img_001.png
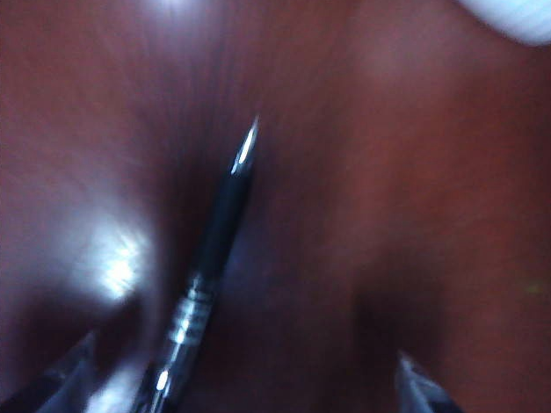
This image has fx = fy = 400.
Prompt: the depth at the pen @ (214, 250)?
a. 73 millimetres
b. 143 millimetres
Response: b.

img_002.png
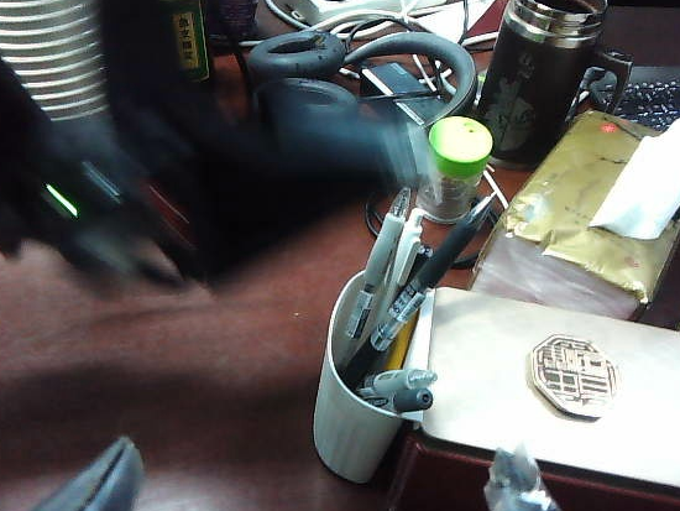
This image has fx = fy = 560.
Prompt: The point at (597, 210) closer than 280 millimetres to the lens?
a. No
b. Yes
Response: a.

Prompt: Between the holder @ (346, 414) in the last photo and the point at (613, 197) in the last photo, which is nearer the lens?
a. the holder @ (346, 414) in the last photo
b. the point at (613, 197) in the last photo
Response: a.

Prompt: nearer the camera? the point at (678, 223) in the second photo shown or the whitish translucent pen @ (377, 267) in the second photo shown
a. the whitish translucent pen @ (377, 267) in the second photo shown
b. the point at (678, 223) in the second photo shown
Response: a.

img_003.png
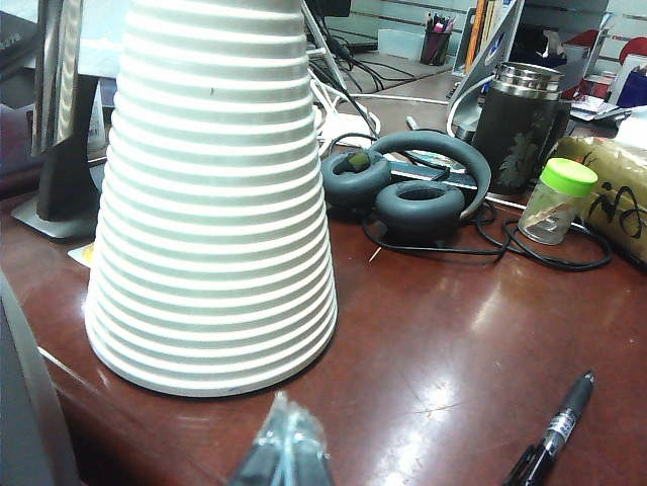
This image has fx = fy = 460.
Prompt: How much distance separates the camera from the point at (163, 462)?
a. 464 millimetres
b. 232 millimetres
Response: b.

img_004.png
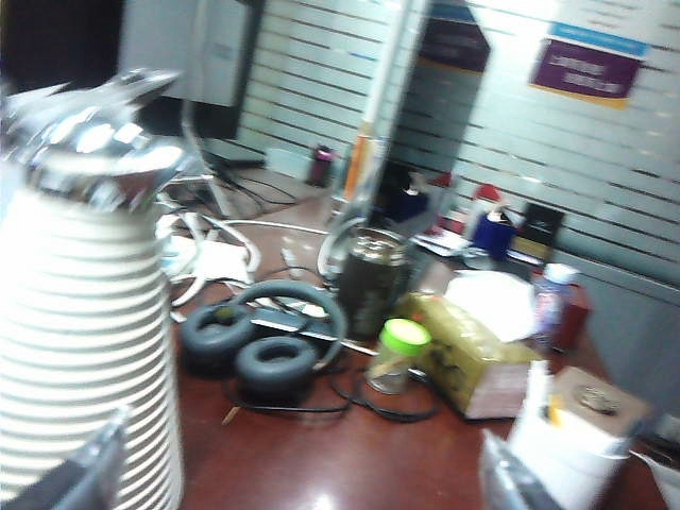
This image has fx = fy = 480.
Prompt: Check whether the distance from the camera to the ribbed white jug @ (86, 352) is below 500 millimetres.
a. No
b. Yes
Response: b.

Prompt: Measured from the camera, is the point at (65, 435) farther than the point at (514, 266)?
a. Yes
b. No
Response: b.

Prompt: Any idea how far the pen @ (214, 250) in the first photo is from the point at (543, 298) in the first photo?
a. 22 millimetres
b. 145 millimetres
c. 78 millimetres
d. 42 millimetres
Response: b.

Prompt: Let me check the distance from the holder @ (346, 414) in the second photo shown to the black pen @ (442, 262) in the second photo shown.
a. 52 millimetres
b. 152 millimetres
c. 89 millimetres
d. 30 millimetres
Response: c.

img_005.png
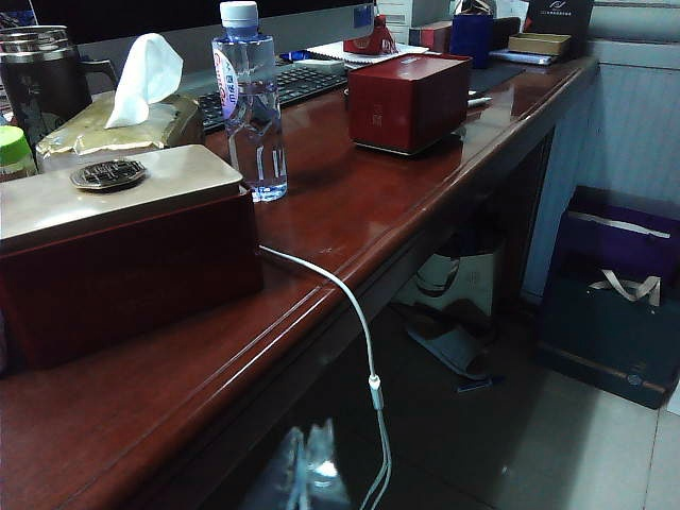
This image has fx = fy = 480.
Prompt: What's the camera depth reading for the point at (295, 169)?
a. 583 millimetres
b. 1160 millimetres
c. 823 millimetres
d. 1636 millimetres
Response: a.

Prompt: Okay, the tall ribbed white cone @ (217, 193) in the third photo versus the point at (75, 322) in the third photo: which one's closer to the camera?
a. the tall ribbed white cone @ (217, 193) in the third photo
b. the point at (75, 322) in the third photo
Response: a.

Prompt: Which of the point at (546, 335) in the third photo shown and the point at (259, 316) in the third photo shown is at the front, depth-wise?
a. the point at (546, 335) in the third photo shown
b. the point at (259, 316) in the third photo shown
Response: b.

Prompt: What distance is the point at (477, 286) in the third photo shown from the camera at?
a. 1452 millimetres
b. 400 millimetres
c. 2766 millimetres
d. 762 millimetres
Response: b.

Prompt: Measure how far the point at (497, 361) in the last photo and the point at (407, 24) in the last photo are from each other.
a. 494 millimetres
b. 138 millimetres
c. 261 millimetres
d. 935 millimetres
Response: d.

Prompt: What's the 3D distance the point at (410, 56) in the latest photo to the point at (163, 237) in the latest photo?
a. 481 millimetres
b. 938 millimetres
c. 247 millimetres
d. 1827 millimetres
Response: a.

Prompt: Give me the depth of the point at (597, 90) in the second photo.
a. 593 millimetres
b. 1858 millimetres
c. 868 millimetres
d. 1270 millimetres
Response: a.

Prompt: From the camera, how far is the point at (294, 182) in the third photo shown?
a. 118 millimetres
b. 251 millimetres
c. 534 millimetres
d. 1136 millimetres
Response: b.

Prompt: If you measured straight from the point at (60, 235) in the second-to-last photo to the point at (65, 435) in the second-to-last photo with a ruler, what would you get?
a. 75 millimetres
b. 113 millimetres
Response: b.

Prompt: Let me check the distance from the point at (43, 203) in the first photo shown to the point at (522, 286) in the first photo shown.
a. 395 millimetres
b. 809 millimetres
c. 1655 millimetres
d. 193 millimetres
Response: d.

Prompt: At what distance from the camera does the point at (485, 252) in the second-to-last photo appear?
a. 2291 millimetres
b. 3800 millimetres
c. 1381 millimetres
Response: c.

